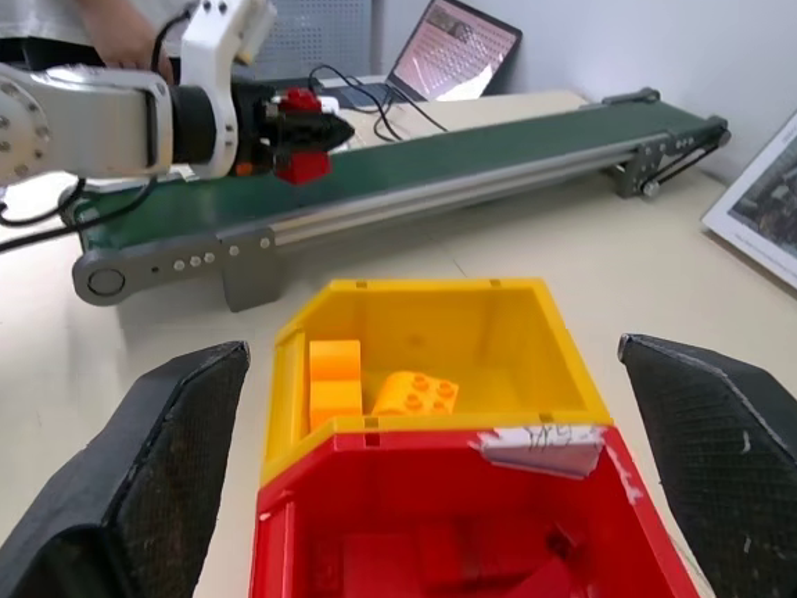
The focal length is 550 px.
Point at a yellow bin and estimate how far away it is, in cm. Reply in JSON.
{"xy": [494, 337], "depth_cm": 37.5}
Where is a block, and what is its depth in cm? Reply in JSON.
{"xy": [410, 393], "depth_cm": 32.4}
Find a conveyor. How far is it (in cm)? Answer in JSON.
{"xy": [229, 226], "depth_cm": 39.4}
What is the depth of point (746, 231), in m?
0.55
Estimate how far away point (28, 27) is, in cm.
84.5
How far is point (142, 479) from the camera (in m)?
0.06
